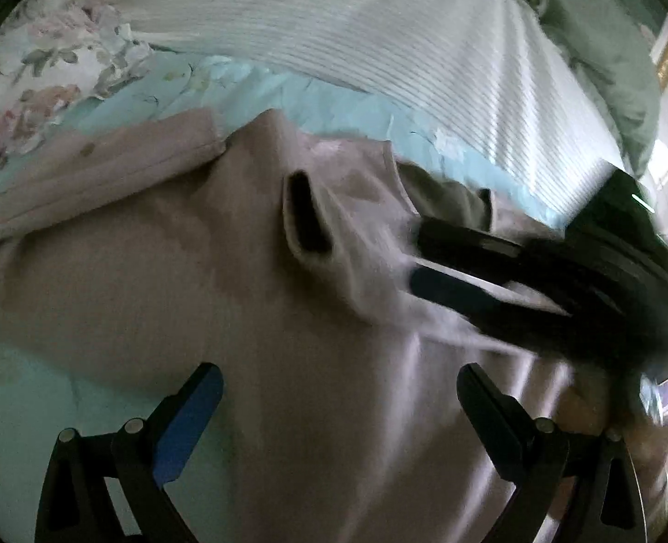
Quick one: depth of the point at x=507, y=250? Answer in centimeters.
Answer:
9.2 centimeters or so.
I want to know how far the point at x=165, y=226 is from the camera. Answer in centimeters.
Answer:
15.3 centimeters or so.
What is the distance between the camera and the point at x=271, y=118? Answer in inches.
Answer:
It's about 6.4 inches away.
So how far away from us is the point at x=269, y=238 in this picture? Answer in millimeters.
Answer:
The depth is 156 millimeters.
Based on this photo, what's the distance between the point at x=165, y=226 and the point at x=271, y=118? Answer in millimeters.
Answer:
94 millimeters or so.
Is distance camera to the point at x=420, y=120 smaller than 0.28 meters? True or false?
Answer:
false
